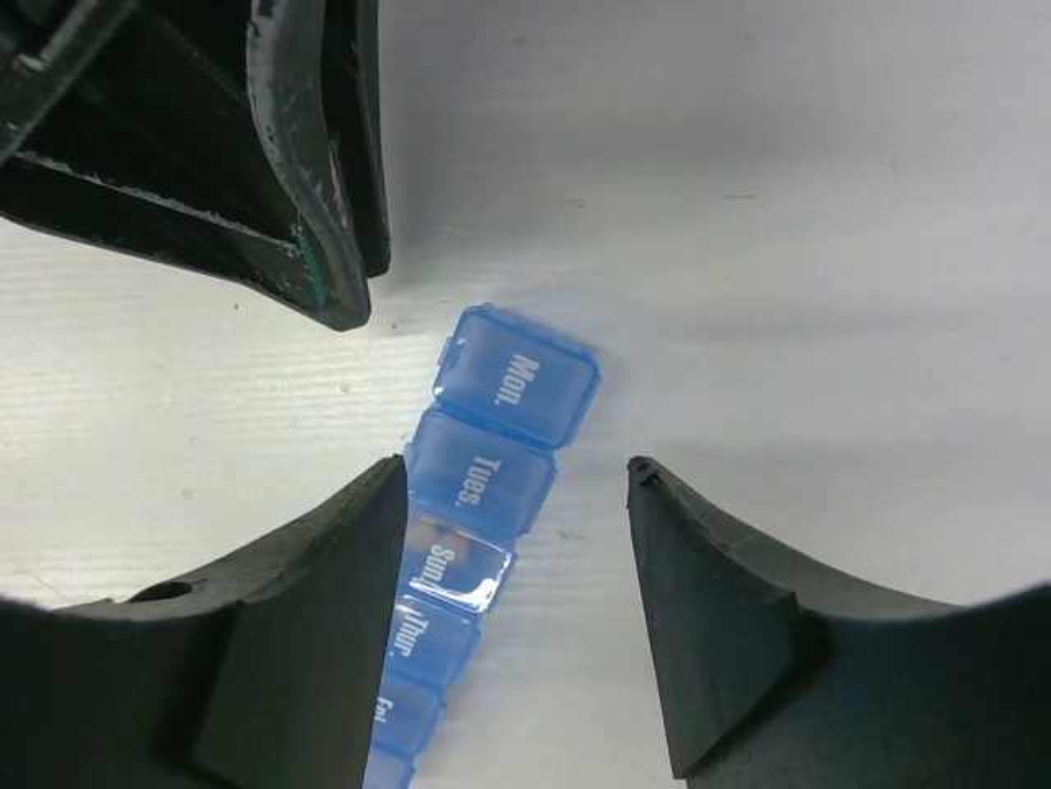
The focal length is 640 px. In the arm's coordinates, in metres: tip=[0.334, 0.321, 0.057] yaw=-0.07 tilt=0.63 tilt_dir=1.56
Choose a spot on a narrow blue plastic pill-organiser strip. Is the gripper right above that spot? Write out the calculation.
Narrow blue plastic pill-organiser strip: pixel (516, 385)
Where the gripper would land: (521, 442)
Offset right in the image ≈ -0.001 m
Offset up in the image ≈ 0.014 m
Image right, in the arm's axes = (cos(yaw), sin(yaw)) = (cos(-0.07), sin(-0.07)) = (0.998, -0.070)
Image up, in the arm's axes = (-sin(yaw), cos(yaw)) = (0.070, 0.998)
Move = offset right · image right + offset up · image up = -0.001 · (0.998, -0.070) + 0.014 · (0.070, 0.998) = (0.000, 0.014) m
New position = tip + move = (0.334, 0.321) + (0.000, 0.014) = (0.334, 0.335) m
Distance to move = √(0.000² + 0.014²) = 0.014 m
Lined up (within 0.02 m)? 0.014 < 0.02, so yes
